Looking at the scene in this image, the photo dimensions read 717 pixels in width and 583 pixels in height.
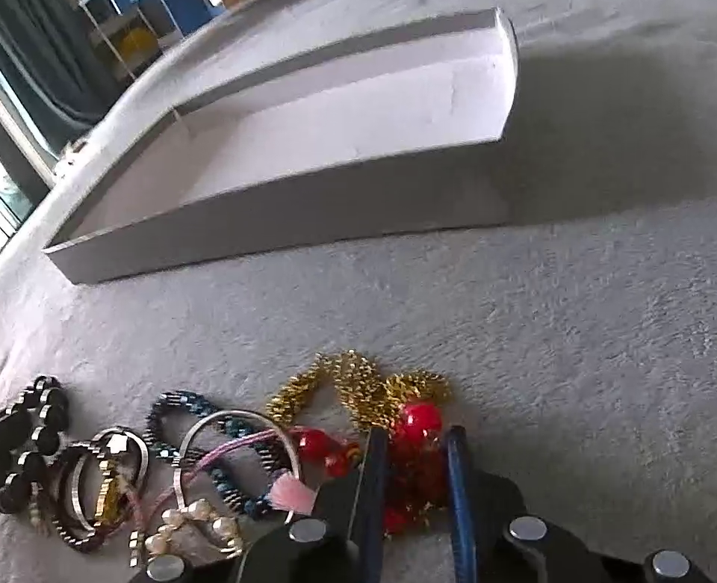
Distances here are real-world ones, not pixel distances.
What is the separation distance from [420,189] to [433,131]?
0.275ft

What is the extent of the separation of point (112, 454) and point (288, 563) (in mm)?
132

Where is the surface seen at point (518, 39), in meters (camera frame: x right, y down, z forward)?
(0.115, -0.196, 0.299)

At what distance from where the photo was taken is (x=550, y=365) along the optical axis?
123mm

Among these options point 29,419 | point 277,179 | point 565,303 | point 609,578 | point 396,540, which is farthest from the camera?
point 29,419

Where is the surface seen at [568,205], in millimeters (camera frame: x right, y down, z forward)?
(81, -35, 164)

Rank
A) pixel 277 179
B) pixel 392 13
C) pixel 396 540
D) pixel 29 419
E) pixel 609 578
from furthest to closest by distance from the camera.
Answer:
pixel 392 13 > pixel 29 419 > pixel 277 179 > pixel 396 540 > pixel 609 578

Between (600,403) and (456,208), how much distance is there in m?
0.087

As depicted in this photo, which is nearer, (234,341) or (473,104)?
(234,341)

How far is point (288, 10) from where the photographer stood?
0.735 meters

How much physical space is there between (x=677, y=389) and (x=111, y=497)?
19.1 cm

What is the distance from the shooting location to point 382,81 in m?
0.303

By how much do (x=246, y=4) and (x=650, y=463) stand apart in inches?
38.77

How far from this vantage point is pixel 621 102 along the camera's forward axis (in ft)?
0.662

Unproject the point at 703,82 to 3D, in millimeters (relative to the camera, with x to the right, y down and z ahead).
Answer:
(197, -131, 194)

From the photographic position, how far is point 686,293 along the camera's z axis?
11.8cm

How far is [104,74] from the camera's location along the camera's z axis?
1.729 metres

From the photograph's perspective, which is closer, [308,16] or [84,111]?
[308,16]

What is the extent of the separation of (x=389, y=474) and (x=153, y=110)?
1.903 feet

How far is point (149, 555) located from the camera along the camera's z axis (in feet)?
0.421

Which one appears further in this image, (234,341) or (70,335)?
(70,335)

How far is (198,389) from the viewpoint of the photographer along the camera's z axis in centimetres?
17.2

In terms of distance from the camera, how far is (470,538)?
71 millimetres
